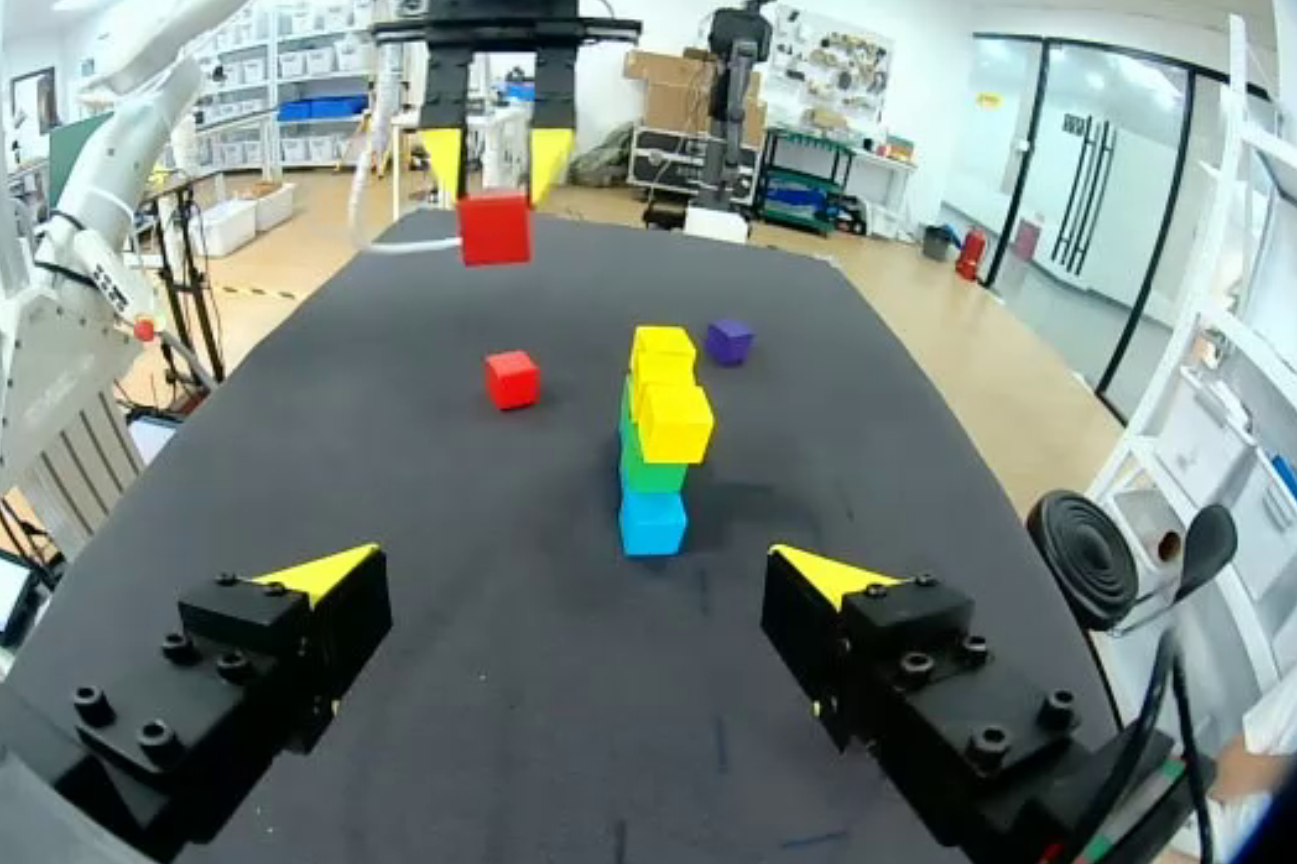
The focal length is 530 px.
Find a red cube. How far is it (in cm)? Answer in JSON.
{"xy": [493, 221], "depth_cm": 22.2}
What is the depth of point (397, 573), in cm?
25.2
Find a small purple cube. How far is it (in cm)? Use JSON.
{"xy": [731, 340], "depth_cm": 46.0}
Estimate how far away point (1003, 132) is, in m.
3.207
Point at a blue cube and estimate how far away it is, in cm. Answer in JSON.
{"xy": [654, 523], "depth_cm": 27.2}
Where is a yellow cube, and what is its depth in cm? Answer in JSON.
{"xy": [674, 424], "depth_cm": 25.3}
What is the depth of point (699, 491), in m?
0.333
